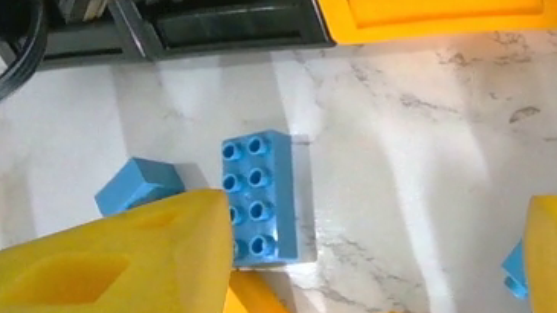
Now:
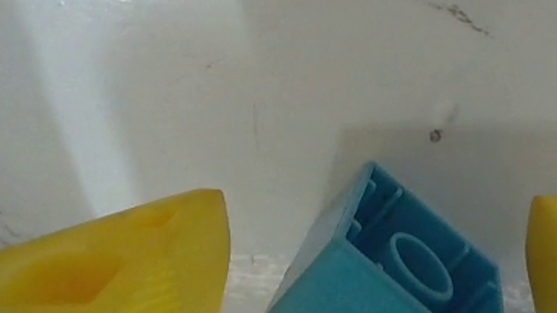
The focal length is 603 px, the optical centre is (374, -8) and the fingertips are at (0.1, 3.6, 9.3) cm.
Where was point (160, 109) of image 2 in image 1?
[449, 206]
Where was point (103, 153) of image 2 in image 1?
[422, 227]
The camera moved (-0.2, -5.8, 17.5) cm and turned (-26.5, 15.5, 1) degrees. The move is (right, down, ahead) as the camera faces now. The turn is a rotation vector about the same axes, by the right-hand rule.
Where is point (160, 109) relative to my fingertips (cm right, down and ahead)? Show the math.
Match in image 1: (449, 206)
Lens distortion: small
With the camera's turn undone = (449, 206) rotated by (26.5, -15.5, -1) degrees = (283, -83)
Parallax in y = -83 - 109 = -192 px
Pixels from centre = -83 - (-8) = -75 px
Depth = (focal length * move down - pixels from centre * move ahead) / parallax = (603 * (-5.8) - (-75) * 17.5) / (-192) = (-3497.4 - (-1312.5)) / (-192) = -2184.9 / (-192) = 11.4 cm
Right of the camera = (x - centre x) * depth / focal length = (160 - 374) * 11.4 / 603 = -4.0 cm
Down from the camera = (y - centre y) * depth / focal length = (109 - (-8)) * 11.4 / 603 = 2.2 cm
Offset = (right, down, depth) - fingertips = (-4.0, 2.2, 11.4) - (0.1, 3.6, 9.3) = (-4.1, -1.4, 2.1) cm
Is that point where the fingertips would close? no
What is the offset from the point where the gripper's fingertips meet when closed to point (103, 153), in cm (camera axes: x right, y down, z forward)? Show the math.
Match in image 1: (422, 227)
Lens distortion: small
With the camera's turn undone = (422, 227) rotated by (26.5, -15.5, -1) degrees = (258, -63)
Parallax in y = -63 - 153 = -216 px
Pixels from centre = -63 - (-8) = -55 px
Depth = (focal length * move down - pixels from centre * move ahead) / parallax = (603 * (-5.8) - (-55) * 17.5) / (-216) = (-3497.4 - (-962.5)) / (-216) = -2534.9 / (-216) = 11.7 cm
Right of the camera = (x - centre x) * depth / focal length = (103 - 374) * 11.7 / 603 = -5.3 cm
Down from the camera = (y - centre y) * depth / focal length = (153 - (-8)) * 11.7 / 603 = 3.1 cm
Offset = (right, down, depth) - fingertips = (-5.3, 3.1, 11.7) - (0.1, 3.6, 9.3) = (-5.4, -0.5, 2.4) cm
Is that point where the fingertips would close? no
